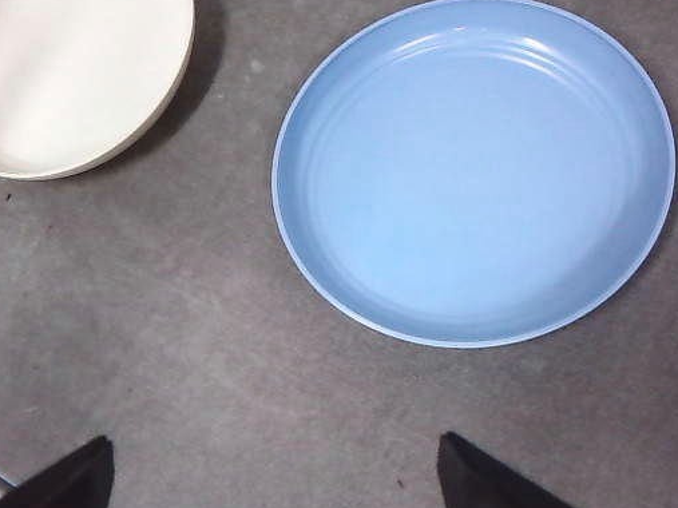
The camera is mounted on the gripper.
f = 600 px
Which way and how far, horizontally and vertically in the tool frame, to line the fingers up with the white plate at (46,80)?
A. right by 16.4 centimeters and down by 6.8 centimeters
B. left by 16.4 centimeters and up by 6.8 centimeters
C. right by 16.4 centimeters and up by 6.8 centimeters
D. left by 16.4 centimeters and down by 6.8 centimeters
B
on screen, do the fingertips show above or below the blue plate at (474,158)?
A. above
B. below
B
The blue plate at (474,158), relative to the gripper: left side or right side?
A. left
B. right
B
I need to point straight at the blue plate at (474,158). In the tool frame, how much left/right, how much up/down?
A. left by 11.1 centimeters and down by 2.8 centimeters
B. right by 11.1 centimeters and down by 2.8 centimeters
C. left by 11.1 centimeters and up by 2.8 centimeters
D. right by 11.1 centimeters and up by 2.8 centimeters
D
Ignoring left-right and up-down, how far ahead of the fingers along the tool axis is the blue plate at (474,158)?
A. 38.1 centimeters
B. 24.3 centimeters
B
